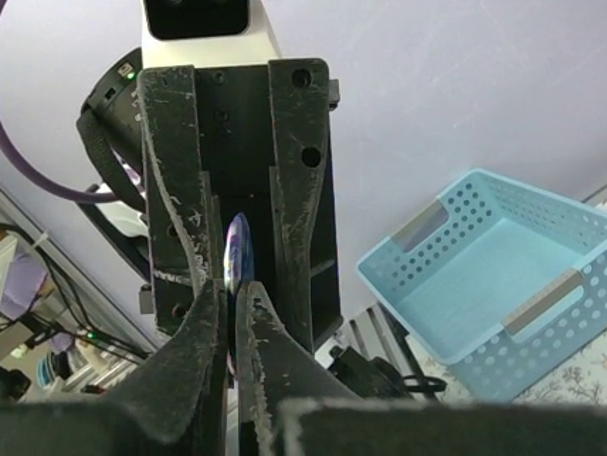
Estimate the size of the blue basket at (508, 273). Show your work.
Physical size ≈ 24.2 cm
Edge pixels: (421, 343), (590, 207)
Size in pixels = √((590 − 421)² + (343 − 207)²) = 217 px
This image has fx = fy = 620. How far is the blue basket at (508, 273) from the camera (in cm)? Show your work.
Depth = focal length × physical size ÷ size in pixels = 620 × 24.2 ÷ 217 = 69.1 cm
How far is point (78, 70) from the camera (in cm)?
75.3
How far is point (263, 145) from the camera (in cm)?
22.9
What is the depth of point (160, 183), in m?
0.209
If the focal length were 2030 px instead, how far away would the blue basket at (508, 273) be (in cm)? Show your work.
Depth = focal length × physical size ÷ size in pixels = 2030 × 24.2 ÷ 217 = 226.4 cm
